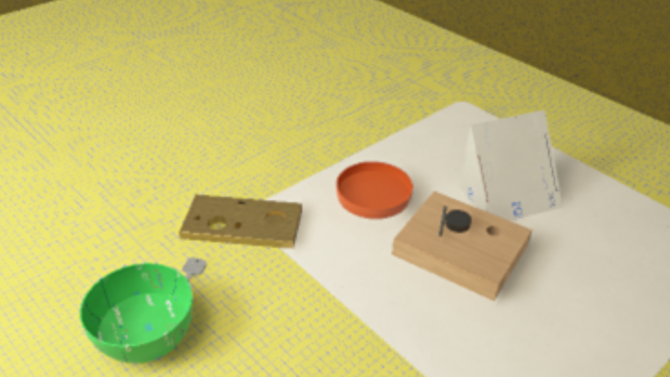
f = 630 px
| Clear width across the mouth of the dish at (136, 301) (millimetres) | 105 mm |
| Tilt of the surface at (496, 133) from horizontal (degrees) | 51 degrees |
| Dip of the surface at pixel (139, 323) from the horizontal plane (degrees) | 0 degrees |
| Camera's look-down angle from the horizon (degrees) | 39 degrees |
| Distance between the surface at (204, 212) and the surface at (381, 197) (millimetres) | 224 mm |
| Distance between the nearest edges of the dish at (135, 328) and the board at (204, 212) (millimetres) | 82 mm |
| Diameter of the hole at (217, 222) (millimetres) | 24 mm |
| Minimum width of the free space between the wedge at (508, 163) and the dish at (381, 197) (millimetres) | 67 mm |
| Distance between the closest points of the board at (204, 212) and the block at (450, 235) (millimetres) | 116 mm |
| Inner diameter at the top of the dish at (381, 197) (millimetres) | 96 mm |
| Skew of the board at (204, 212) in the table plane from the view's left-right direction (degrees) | 6 degrees |
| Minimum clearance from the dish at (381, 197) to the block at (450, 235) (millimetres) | 24 mm |
